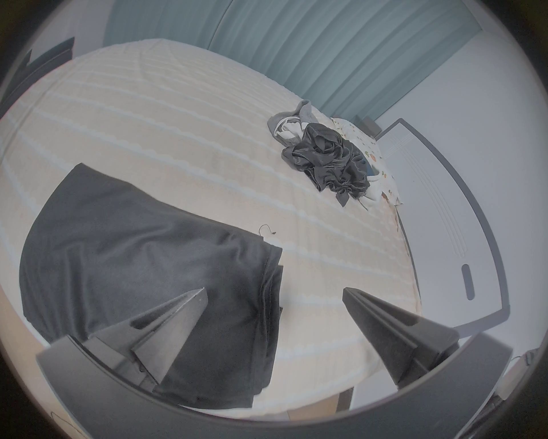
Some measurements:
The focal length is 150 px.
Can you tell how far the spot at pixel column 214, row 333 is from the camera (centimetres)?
Somewhere near 12.1 centimetres.
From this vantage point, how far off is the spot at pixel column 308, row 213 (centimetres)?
The spot at pixel column 308, row 213 sits about 30.2 centimetres away.
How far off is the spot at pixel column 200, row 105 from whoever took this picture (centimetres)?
It's about 28.2 centimetres away.
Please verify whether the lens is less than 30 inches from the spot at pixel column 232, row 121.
Yes
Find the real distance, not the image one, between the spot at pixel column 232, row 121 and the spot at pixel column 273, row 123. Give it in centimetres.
About 11.9 centimetres apart.
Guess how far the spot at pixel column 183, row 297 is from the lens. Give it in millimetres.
Approximately 76 millimetres.
